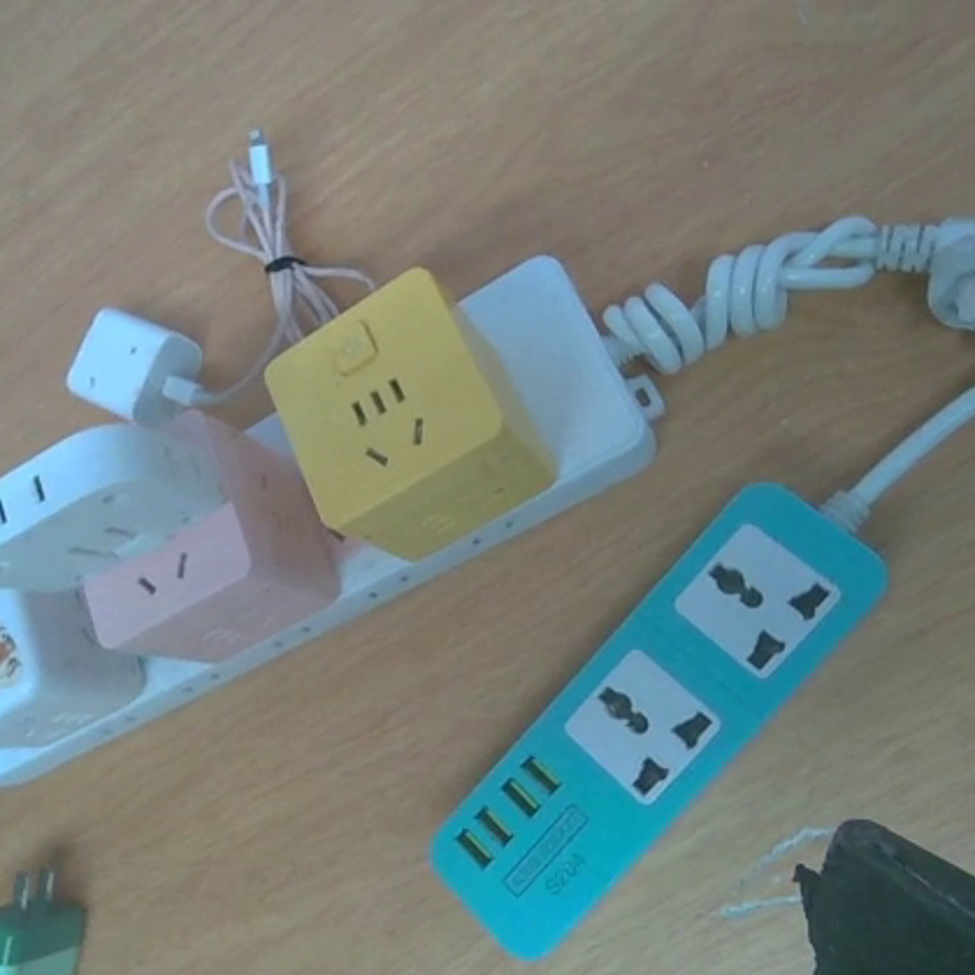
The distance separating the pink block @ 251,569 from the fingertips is 7in.
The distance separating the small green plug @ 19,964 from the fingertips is 12in.
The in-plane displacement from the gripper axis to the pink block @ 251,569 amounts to 2in to the left and 2in down.
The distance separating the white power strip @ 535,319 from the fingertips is 10in.
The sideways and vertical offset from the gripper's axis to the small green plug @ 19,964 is 5in to the left and 8in down.
